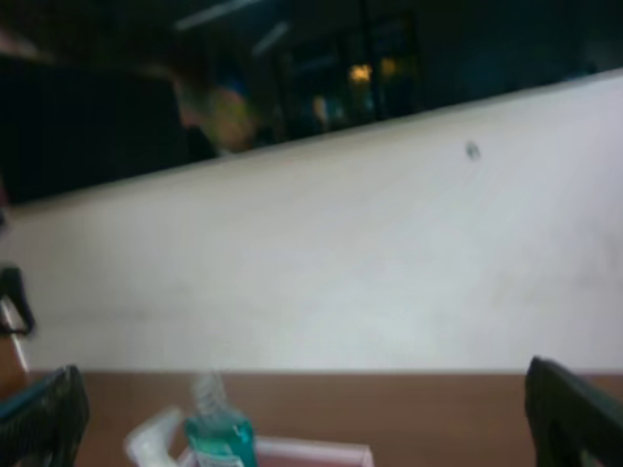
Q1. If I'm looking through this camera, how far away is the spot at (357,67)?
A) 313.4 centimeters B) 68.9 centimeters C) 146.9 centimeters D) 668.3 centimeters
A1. B

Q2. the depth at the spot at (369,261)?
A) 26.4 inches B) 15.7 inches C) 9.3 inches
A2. A

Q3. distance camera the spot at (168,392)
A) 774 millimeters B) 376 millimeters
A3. A

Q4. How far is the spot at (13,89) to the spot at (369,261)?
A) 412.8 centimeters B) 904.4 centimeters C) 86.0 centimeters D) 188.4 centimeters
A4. C

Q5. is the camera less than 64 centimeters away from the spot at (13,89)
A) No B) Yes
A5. A

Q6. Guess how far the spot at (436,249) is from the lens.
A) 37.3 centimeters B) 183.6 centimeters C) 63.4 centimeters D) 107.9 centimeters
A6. C

